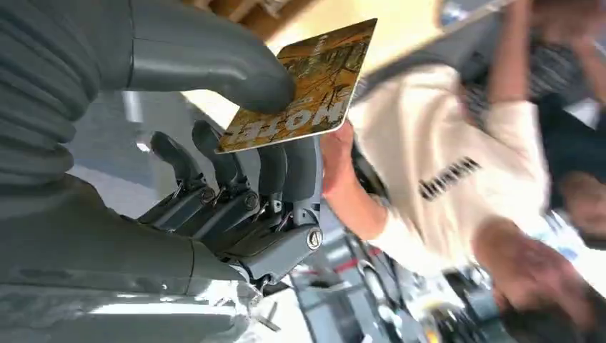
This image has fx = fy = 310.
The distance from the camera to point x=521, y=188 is 55.4 centimetres.
